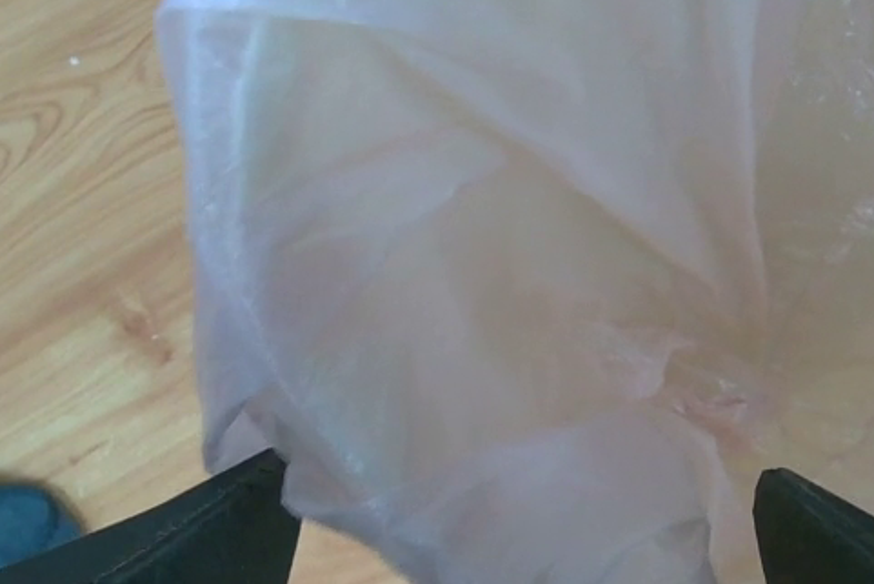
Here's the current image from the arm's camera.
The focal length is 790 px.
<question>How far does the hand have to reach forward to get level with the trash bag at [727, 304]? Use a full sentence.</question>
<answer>Along where the gripper points, the separation between its tips and the trash bag is 148 mm.</answer>
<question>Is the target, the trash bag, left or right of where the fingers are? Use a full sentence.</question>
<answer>The side of the gripper that the trash bag is on is the right.</answer>
